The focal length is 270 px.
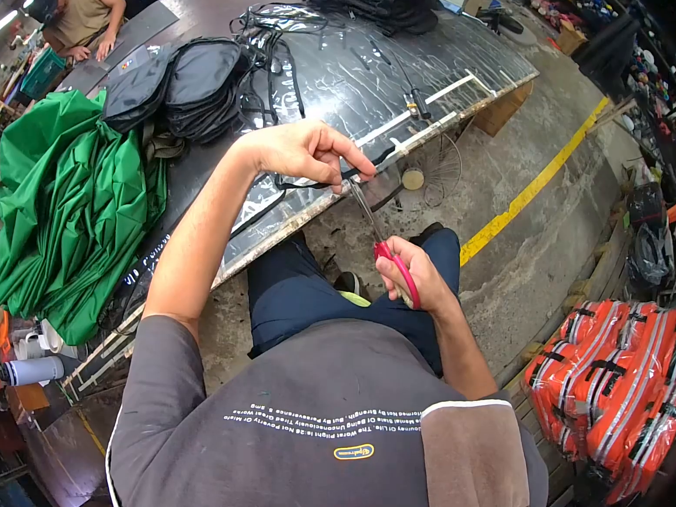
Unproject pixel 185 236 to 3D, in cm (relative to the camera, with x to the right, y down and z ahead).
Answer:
(-18.5, -2.2, 28.7)

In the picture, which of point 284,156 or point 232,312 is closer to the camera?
point 284,156

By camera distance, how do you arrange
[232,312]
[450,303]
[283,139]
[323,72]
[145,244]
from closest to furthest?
[283,139] → [450,303] → [145,244] → [323,72] → [232,312]

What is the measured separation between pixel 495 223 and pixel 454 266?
880mm

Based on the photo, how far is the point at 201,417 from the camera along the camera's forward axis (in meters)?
0.197

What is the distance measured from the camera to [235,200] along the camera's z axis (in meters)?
0.308

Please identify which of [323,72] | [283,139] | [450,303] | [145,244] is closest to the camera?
[283,139]

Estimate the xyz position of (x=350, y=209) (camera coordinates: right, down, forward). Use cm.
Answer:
(6.4, -21.0, 128.2)

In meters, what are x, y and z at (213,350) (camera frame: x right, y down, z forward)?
(-0.644, 0.510, 1.221)

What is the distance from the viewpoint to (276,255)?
0.613m

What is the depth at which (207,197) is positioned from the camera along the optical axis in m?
0.286

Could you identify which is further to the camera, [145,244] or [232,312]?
[232,312]

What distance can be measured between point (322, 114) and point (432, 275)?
0.435m

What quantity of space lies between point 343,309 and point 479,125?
1545 mm

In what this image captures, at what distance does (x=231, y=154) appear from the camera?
0.286 metres

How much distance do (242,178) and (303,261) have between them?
0.329m

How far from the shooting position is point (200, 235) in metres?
0.291

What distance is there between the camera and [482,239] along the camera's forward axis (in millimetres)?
1268

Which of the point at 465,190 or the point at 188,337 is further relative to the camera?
the point at 465,190

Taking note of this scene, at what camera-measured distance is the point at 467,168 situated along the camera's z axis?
1340 mm

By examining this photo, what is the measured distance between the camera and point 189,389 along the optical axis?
0.229 m

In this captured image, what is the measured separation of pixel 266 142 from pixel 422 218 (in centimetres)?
113.0

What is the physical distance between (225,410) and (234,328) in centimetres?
110.5
